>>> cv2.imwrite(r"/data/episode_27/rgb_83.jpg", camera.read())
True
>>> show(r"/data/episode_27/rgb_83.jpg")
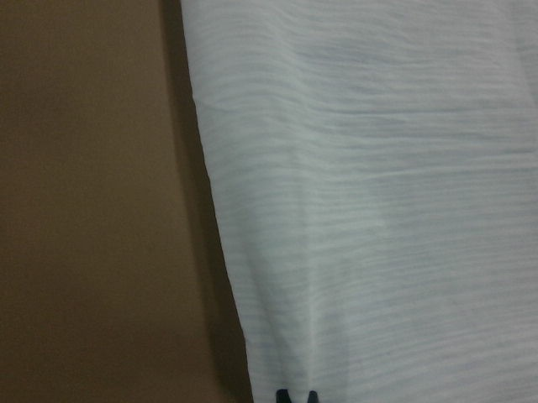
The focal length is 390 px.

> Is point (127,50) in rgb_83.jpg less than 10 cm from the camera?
no
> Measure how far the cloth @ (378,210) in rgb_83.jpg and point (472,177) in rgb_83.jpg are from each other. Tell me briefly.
Close to 5.8 cm.
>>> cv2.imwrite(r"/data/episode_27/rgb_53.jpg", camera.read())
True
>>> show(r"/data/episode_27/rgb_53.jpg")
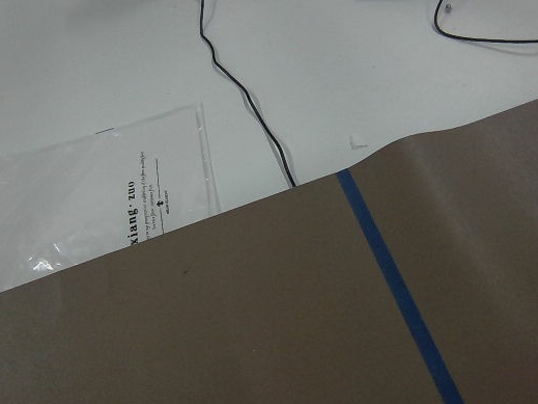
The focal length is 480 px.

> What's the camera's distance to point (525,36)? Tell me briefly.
54.8 cm, roughly.
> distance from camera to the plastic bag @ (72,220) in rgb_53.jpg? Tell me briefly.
About 53.4 cm from the camera.
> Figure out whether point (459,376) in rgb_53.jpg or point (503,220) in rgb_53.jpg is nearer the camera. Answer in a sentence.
Point (459,376) in rgb_53.jpg is in front.
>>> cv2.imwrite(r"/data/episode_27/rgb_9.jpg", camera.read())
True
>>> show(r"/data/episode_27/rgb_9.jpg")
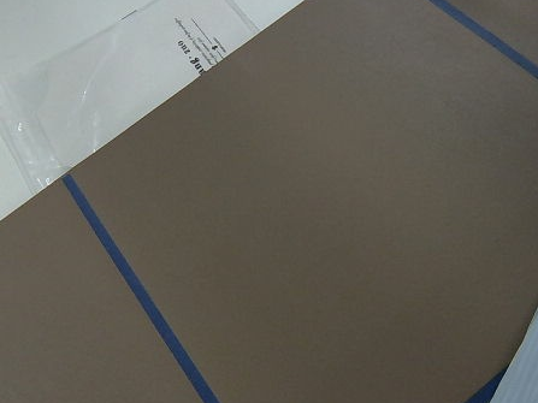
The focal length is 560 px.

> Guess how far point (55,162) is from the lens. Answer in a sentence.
The depth is 70.9 cm.
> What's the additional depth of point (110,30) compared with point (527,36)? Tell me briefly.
Roughly 26.7 cm farther from the camera.
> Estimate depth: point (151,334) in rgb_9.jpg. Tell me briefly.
Roughly 47.5 cm.
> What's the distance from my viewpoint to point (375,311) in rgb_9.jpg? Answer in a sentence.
The depth is 44.3 cm.
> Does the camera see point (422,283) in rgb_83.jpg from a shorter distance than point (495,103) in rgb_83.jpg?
yes
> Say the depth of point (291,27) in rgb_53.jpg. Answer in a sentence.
It's 64.2 cm away.
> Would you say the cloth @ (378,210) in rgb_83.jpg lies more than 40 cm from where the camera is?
no
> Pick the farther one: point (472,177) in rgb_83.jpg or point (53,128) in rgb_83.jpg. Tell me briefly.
Point (472,177) in rgb_83.jpg, by depth.
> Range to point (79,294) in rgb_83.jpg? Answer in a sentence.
It's 14.9 cm away.
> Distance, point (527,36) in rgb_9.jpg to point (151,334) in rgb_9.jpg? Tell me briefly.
Best guess: 43.9 cm.
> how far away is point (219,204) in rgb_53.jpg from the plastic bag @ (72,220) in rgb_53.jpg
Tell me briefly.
About 16.9 cm.
